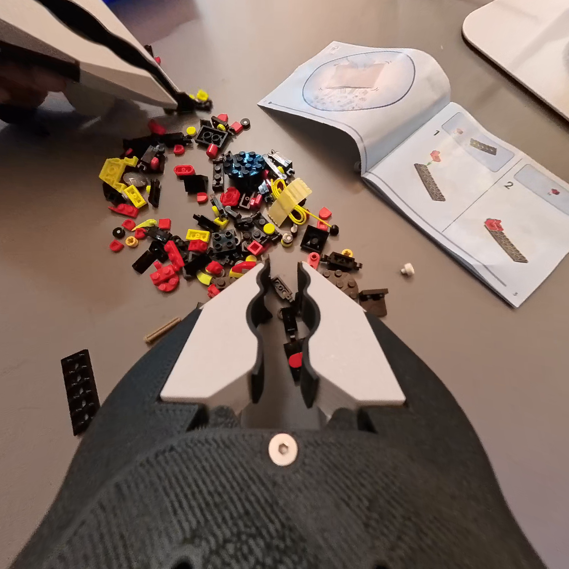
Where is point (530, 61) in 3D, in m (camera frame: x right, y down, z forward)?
(0.208, -0.188, 0.202)

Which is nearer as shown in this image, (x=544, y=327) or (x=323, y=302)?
(x=323, y=302)

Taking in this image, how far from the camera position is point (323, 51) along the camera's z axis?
0.726 feet

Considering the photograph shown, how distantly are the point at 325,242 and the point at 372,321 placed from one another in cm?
9.0

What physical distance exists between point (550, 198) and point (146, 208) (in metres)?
0.298

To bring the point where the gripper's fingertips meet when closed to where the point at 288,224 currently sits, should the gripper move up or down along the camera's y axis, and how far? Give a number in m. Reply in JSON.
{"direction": "up", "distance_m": 0.030}

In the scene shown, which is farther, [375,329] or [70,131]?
[70,131]

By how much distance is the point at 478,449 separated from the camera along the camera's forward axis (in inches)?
2.12

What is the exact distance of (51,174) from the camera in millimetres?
199

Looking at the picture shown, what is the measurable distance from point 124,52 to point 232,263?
6.86 inches

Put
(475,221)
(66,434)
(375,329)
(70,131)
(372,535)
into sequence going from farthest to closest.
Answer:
1. (70,131)
2. (475,221)
3. (66,434)
4. (375,329)
5. (372,535)

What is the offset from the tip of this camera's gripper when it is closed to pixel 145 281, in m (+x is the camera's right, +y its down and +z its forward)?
(-0.099, 0.012, 0.018)

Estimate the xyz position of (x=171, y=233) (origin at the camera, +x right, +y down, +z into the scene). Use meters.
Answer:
(-0.085, -0.038, 0.180)

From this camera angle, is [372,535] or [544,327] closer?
[372,535]

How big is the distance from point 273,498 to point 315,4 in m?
0.378

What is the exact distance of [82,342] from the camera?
161 mm

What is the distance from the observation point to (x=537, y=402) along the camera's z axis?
0.453ft

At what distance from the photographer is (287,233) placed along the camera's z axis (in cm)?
16.8

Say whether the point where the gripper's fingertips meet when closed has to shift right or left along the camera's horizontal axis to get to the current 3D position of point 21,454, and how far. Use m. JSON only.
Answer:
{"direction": "left", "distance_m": 0.159}

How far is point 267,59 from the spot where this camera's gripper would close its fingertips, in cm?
20.9

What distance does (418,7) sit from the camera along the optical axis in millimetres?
231

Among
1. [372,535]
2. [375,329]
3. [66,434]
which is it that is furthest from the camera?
[66,434]

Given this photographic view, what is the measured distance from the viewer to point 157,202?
18.6cm

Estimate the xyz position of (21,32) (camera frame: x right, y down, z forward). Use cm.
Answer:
(-14.6, -14.0, 13.3)

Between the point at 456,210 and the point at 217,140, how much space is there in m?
0.191

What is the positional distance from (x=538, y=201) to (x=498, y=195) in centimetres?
2.6

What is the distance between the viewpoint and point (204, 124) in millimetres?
200
